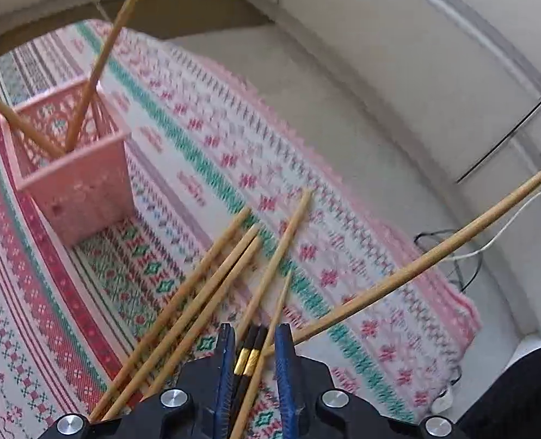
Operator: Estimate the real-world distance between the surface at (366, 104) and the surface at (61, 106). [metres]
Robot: 0.791 meters
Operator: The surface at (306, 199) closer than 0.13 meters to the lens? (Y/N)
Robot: N
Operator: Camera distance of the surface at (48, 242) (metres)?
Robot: 0.234 meters
